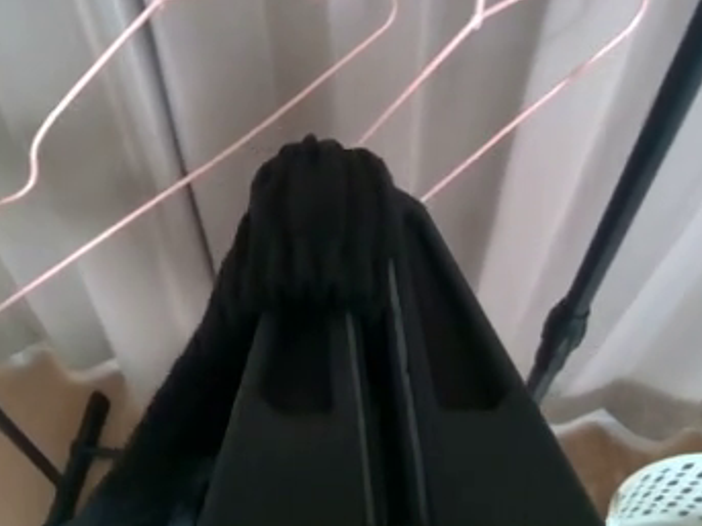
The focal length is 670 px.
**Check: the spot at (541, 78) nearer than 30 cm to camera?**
nope

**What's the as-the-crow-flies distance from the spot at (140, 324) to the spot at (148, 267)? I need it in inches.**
6.0 in

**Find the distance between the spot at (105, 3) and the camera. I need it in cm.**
63.8 cm

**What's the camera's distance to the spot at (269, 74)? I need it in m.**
0.740 m

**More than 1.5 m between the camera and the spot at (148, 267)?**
nope

